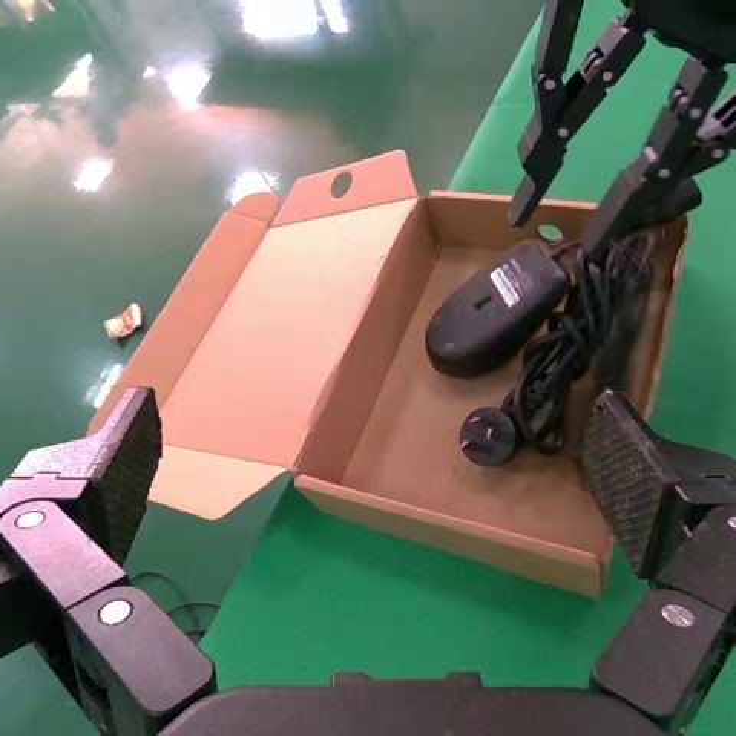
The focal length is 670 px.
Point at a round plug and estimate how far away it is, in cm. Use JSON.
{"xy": [489, 436], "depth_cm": 40.0}
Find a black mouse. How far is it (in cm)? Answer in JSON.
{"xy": [492, 305], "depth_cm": 41.9}
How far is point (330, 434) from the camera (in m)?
0.425
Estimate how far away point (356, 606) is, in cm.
39.1
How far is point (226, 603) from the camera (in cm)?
41.7
